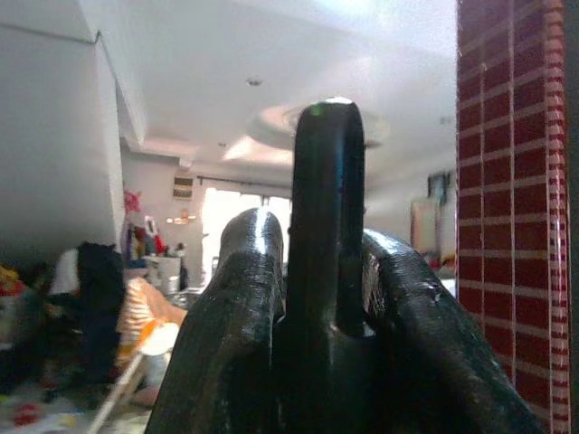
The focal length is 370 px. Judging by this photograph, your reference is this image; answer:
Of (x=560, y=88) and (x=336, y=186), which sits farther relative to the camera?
(x=560, y=88)

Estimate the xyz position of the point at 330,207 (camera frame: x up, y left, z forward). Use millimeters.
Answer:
(1, -8, 73)

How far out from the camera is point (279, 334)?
72 millimetres

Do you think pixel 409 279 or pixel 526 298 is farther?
pixel 526 298

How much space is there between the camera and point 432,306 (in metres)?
0.06

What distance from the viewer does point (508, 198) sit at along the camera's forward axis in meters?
0.51

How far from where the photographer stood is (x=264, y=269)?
0.230 ft

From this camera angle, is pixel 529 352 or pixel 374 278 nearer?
pixel 374 278

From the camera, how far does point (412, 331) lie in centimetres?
5.9

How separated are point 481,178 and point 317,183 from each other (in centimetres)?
56.1

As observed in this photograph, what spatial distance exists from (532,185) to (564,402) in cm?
27.7

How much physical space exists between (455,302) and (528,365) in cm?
54.9

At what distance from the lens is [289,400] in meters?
0.07

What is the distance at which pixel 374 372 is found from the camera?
0.07 m

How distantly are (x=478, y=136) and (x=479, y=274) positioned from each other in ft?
0.69

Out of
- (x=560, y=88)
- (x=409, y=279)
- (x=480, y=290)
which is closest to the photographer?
(x=409, y=279)

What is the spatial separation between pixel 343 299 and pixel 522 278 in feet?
1.71

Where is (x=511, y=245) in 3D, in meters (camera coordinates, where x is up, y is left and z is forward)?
(-0.043, -0.306, 0.505)

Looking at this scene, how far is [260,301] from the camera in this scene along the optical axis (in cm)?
6.2

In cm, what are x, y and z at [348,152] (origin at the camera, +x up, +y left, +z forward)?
(1.3, -1.2, 7.7)

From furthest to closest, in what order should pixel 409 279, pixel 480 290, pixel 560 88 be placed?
pixel 480 290
pixel 560 88
pixel 409 279

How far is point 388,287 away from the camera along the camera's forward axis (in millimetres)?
69

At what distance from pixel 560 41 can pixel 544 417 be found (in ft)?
1.58
